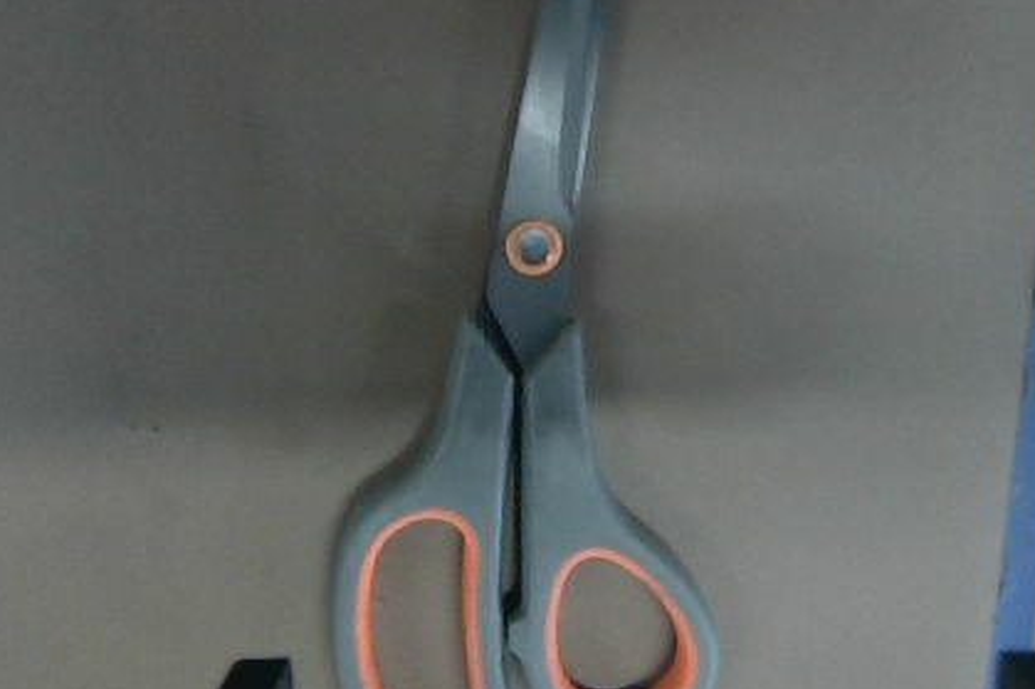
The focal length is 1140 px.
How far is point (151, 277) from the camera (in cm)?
21.6
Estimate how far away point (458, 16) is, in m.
0.210
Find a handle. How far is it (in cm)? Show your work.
Position in the image: (450, 485)
Opposite edges: (336, 562), (499, 561)
Apparent span = √((499 - 336)² + (562 - 561)²) = 163 px
Real span ≈ 3.2 cm
Depth = focal length · real span / apparent span = 1140 · 3.2 / 163 = 22.4 cm
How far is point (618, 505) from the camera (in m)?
0.231
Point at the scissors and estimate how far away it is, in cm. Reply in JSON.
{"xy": [510, 428], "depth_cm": 22.2}
